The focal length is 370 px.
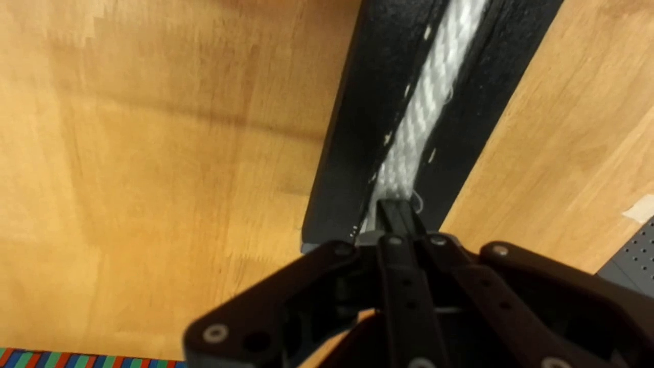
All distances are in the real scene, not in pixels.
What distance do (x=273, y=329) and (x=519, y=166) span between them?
8.37 inches

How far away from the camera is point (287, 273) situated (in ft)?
0.354

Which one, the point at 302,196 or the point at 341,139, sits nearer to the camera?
the point at 341,139

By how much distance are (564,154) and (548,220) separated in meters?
0.058

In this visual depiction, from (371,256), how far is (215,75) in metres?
0.128

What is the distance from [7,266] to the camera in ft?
0.852

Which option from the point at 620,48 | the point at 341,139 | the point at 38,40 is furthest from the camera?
the point at 620,48

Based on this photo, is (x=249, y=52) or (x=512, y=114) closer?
(x=249, y=52)

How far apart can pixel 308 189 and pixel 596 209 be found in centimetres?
20.9

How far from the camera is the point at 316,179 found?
17.5cm

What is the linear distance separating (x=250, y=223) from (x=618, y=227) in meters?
0.275

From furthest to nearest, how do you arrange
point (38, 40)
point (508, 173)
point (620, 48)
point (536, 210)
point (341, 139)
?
point (536, 210), point (508, 173), point (620, 48), point (38, 40), point (341, 139)

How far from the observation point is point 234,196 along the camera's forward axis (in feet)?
0.787

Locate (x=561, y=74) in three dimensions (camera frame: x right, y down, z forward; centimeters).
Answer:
(12.9, -6.2, 20.8)

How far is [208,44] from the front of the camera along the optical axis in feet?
0.606

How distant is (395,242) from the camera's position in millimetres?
126

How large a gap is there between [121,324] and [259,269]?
0.131 meters

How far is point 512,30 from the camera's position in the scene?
13.4 centimetres

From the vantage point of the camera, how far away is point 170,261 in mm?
270

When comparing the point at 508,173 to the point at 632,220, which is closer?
the point at 508,173

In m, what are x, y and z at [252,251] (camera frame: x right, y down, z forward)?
(-0.055, 0.047, 0.270)

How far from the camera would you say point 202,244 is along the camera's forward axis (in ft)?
0.859

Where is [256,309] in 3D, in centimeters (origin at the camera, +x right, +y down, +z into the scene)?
(-1.8, 3.0, 9.3)
